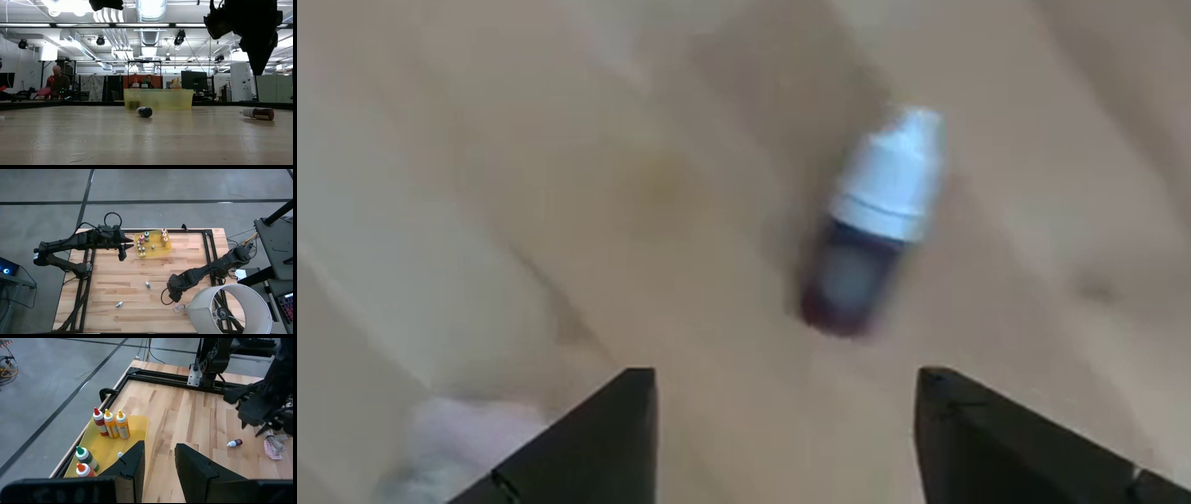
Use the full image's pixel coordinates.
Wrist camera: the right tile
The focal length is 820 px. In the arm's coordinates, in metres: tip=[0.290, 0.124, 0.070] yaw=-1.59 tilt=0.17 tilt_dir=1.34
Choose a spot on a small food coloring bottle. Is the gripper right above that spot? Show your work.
Small food coloring bottle: at (865, 225)
Going straight down, the gripper lands at: (826, 267)
Offset right in the image ≈ 0.007 m
Offset up in the image ≈ 0.009 m
Image right, in the arm's axes = (cos(yaw), sin(yaw)) = (cos(-1.59), sin(-1.59)) = (-0.019, -1.000)
Image up, in the arm's axes = (-sin(yaw), cos(yaw)) = (1.000, -0.019)
Move = offset right * image right + offset up * image up = 0.007 * (-0.019, -1.000) + 0.009 * (1.000, -0.019) = (0.009, -0.007) m
Target = tip + move = (0.290, 0.124) + (0.009, -0.007) = (0.299, 0.117) m
Distance to move = sqrt(0.009^2 + (-0.007)^2) = 0.011 m
Lined up (within 0.02 m)? 0.011 < 0.02, so yes
